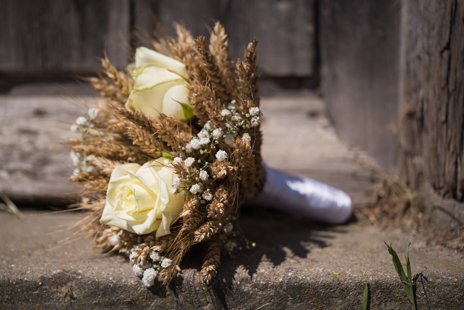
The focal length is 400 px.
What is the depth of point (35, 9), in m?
0.45
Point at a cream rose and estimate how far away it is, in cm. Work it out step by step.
Location: (142, 198)
Edge pixels: (99, 220), (174, 174)
Size in pixels = sqrt((174 - 99)**2 + (220 - 174)**2) = 88 px
True size ~ 5.9 cm
Depth = focal length * true size / size in pixels = 400 * 5.9 / 88 = 26.8 cm
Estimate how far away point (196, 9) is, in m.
0.44
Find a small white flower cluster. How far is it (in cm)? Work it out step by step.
Location: (211, 141)
Edge pixels: (175, 194), (254, 107)
Size in pixels = sqrt((254 - 175)**2 + (194 - 107)**2) = 118 px
True size ~ 8.0 cm
Depth = focal length * true size / size in pixels = 400 * 8.0 / 118 = 27.1 cm
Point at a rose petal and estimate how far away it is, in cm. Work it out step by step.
Location: (159, 61)
Edge pixels: (135, 53), (186, 71)
Size in pixels = sqrt((186 - 135)**2 + (71 - 53)**2) = 54 px
True size ~ 4.1 cm
Depth = focal length * true size / size in pixels = 400 * 4.1 / 54 = 30.4 cm
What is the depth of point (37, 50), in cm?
46.0
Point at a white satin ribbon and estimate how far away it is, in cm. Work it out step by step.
Location: (304, 197)
Edge pixels: (264, 185), (352, 211)
Size in pixels = sqrt((352 - 264)**2 + (211 - 185)**2) = 92 px
True size ~ 8.7 cm
Depth = focal length * true size / size in pixels = 400 * 8.7 / 92 = 37.8 cm
